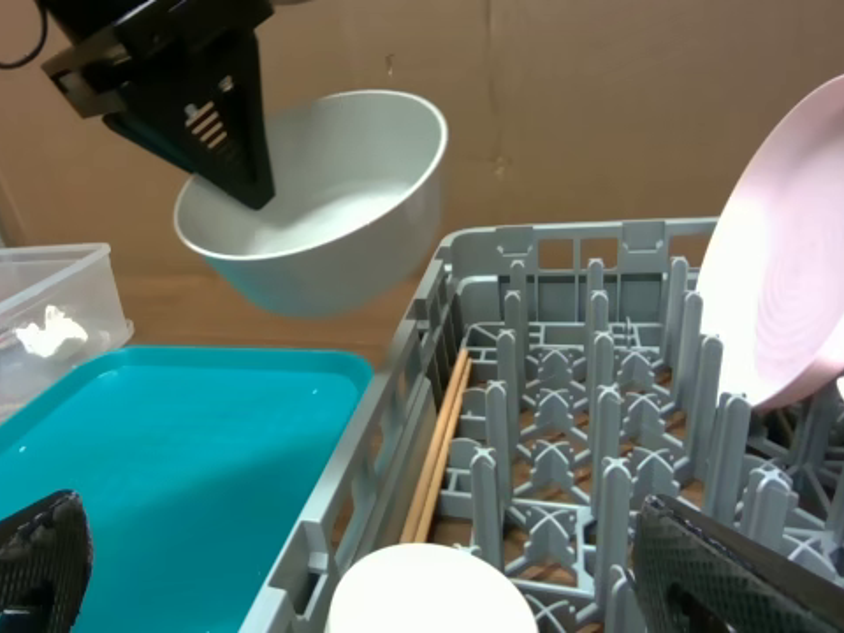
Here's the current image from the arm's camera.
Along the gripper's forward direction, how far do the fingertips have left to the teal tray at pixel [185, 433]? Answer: Close to 29.5 centimetres.
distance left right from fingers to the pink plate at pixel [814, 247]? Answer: About 24.5 centimetres right.
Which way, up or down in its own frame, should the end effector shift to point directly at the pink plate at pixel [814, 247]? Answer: In the end effector's frame, pointing straight at the pink plate at pixel [814, 247] requires the gripper to move down.
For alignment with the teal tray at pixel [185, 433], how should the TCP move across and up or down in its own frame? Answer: The sideways and vertical offset from the gripper's axis to the teal tray at pixel [185, 433] is 13.8 centimetres left and 19.9 centimetres down.
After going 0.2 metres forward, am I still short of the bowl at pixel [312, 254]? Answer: No
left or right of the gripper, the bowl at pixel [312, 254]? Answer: For the bowl at pixel [312, 254], it's left.
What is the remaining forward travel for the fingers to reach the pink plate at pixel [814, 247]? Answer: 22.3 centimetres or so.
